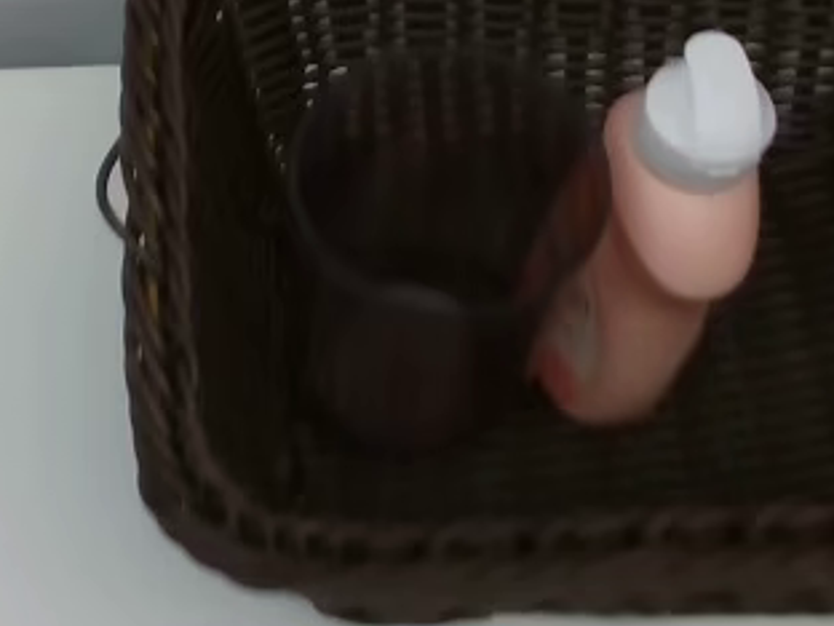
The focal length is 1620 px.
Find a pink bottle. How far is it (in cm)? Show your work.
Location: (685, 140)
Edge pixels: (613, 216), (751, 258)
Size in pixels = sqrt((751 - 613)^2 + (258 - 216)^2) = 144 px
Physical size ≈ 3.1 cm
Distance from the camera = focal length * physical size / size in pixels = 1620 * 3.1 / 144 = 34.9 cm
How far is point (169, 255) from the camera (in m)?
0.350
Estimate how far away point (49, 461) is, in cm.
42.7
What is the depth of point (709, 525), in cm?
31.1
